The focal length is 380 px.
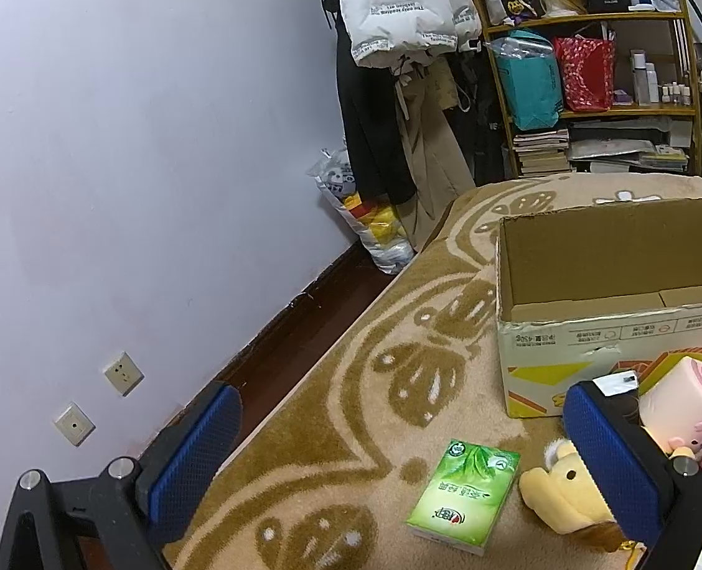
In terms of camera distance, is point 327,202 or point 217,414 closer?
point 217,414

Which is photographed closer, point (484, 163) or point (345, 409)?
point (345, 409)

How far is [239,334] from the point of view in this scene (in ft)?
3.812

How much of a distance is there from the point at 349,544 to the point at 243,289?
100.3 centimetres

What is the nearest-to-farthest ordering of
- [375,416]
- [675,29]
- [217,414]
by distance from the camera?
[217,414], [375,416], [675,29]

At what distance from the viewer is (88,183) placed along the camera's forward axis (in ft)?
2.521

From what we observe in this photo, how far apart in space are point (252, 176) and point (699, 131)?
1.439 m

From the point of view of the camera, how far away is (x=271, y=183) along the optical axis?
3.889 ft

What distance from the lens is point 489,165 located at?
4.137 ft

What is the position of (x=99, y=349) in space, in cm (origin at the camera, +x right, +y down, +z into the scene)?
(-65.6, 16.6, 82.7)

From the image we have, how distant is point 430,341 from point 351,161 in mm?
919

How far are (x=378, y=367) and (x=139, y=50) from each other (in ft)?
3.359

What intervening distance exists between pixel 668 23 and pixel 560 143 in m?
0.681

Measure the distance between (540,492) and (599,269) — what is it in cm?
23.0

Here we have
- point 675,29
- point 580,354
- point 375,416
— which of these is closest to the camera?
point 580,354

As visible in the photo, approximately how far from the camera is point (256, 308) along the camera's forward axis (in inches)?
47.36

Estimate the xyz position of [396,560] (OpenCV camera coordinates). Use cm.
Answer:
(2.4, 18.9, 21.1)

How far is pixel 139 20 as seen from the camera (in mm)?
753

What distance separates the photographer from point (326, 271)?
1.404 m

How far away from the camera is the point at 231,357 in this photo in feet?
3.753

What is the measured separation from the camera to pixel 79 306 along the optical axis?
78.5 cm

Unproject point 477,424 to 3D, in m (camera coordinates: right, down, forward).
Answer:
(0.099, 0.114, 0.286)

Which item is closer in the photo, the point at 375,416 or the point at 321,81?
the point at 375,416
